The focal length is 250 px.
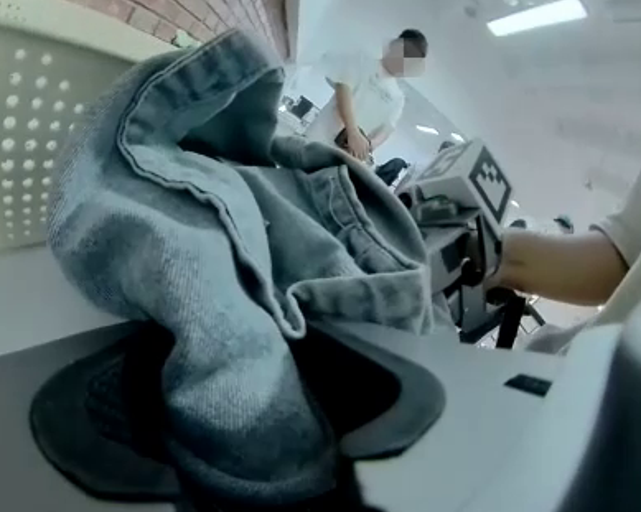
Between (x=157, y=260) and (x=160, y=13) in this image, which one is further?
(x=160, y=13)

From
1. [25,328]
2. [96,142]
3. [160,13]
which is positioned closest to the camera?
[96,142]

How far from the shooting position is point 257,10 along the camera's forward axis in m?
0.816

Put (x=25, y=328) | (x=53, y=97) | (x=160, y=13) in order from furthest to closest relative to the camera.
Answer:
(x=160, y=13), (x=25, y=328), (x=53, y=97)

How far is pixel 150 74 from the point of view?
64 mm

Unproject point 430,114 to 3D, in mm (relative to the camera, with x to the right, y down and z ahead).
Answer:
(1897, -2131, 3632)

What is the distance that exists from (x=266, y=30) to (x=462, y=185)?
1.649 m

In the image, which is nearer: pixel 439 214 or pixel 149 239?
pixel 149 239

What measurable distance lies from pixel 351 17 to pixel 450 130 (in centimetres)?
235.2

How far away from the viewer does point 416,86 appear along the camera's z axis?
10.013 feet

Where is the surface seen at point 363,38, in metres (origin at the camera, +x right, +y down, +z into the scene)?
(0.760, -2.709, 2.548)

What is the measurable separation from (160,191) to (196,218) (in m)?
0.016

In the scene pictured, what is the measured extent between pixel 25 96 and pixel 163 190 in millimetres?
307

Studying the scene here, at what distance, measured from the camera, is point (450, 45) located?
2571mm

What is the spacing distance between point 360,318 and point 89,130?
0.128 m

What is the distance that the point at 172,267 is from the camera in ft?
0.198

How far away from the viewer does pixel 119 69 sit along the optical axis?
19.9cm

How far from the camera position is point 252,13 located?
79.5cm

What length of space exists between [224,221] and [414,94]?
4250 millimetres

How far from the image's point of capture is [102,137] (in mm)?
58

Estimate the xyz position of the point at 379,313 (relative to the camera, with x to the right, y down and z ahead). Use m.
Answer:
(0.025, 0.024, 0.109)

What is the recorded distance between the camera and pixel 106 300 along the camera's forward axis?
0.204ft

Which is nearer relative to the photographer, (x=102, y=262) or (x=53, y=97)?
(x=102, y=262)
